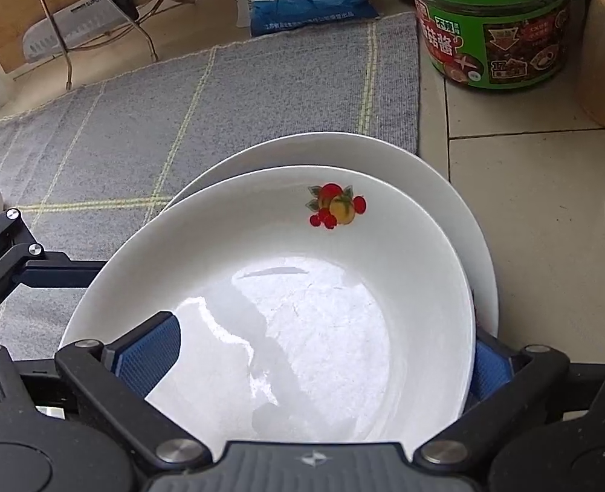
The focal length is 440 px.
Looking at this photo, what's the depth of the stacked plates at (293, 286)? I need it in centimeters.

The stacked plates at (293, 286) lies at roughly 17.5 centimetres from the camera.

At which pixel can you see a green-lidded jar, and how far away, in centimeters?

(491, 2), 17.7 centimetres

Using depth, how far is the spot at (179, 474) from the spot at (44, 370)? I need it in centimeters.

The direct distance between the spot at (179, 474) and the spot at (44, 370) works out to 4.7 centimetres.

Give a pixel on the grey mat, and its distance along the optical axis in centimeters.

(136, 129), 35.5 centimetres

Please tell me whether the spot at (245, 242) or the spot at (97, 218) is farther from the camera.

Comparing the spot at (97, 218) and the spot at (245, 242), the more distant object is the spot at (97, 218).

